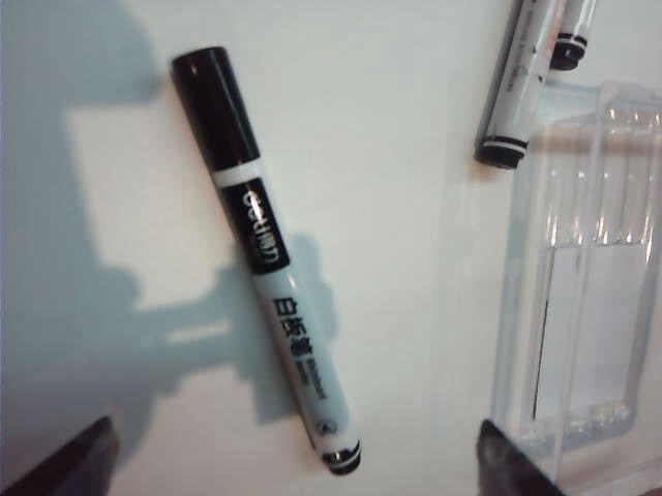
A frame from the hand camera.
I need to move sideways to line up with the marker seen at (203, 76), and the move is 29 mm to the left.
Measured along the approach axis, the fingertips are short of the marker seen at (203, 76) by 70 mm.
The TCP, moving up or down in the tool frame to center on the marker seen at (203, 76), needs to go 58 mm up.
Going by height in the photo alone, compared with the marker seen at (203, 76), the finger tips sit lower.
